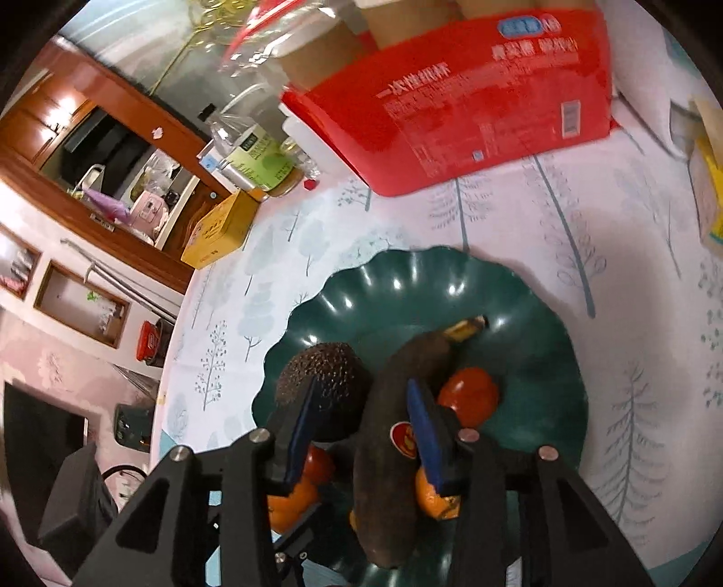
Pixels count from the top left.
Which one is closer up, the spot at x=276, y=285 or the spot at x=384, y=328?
the spot at x=384, y=328
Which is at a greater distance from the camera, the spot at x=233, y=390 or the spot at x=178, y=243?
the spot at x=178, y=243
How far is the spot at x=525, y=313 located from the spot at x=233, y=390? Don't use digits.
two hundred ninety-seven millimetres
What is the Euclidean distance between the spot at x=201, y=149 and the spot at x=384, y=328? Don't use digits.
five hundred nineteen millimetres
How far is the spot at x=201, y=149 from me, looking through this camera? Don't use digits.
four hundred thirteen millimetres
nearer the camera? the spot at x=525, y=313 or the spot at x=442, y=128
the spot at x=525, y=313
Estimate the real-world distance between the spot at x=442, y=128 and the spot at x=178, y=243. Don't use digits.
one thousand three hundred twenty-nine millimetres
